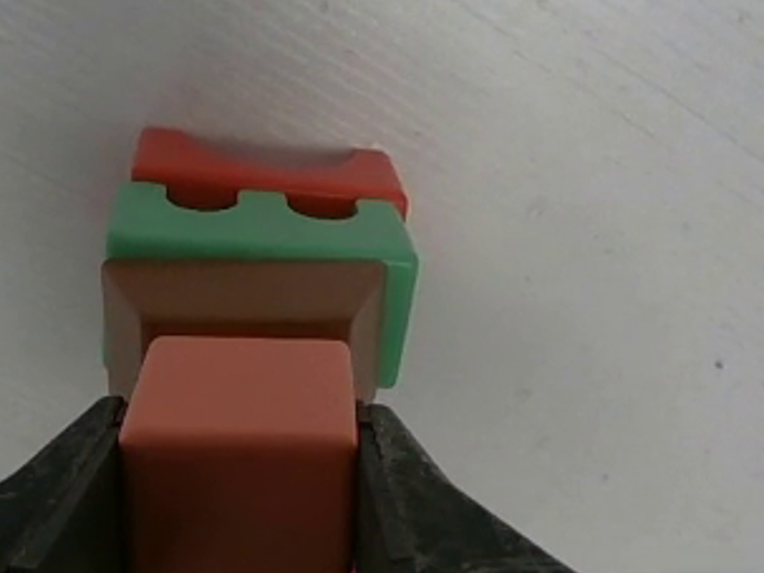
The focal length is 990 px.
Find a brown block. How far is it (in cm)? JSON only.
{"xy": [326, 301], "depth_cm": 16.5}
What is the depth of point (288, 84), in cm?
23.0
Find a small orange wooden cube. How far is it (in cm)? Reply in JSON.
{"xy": [240, 422], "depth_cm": 12.6}
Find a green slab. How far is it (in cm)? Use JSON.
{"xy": [152, 228], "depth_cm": 17.6}
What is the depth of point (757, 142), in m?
0.24
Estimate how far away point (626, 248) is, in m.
0.25
